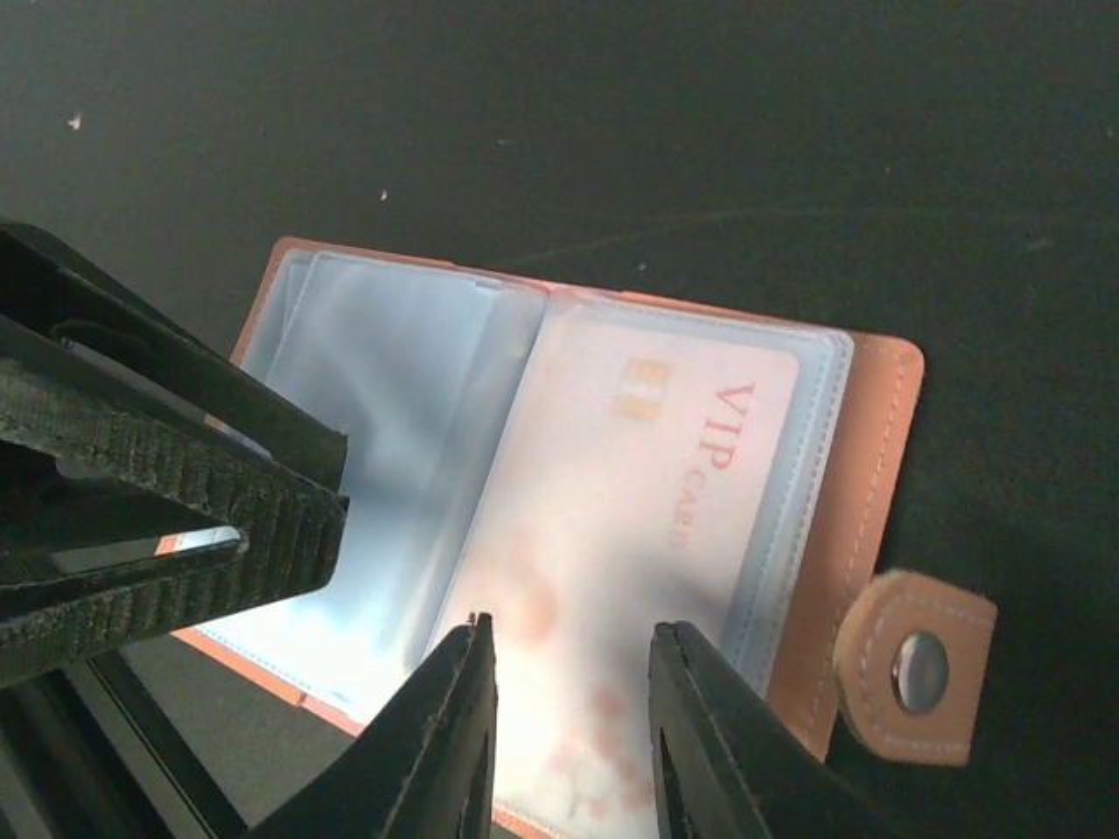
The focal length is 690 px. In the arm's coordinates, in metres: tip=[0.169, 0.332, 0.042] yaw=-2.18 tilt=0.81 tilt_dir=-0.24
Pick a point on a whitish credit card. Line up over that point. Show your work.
Whitish credit card: pixel (647, 507)
Spot straight below the gripper: (621, 654)
Offset right in the picture ≈ 0.006 m
Offset up in the picture ≈ 0.025 m
Picture right, in the arm's axes = (cos(yaw), sin(yaw)) = (cos(-2.18), sin(-2.18)) = (-0.572, -0.820)
Picture up, in the arm's axes = (-sin(yaw), cos(yaw)) = (0.820, -0.572)
Move = offset right * picture right + offset up * picture up = 0.006 * (-0.572, -0.820) + 0.025 * (0.820, -0.572) = (0.017, -0.019) m
New position = tip + move = (0.169, 0.332) + (0.017, -0.019) = (0.186, 0.313) m
Length of the move = sqrt(0.017^2 + (-0.019)^2) = 0.025 m
Lined up before the move (within 0.02 m)? 0.025 >= 0.02, so no
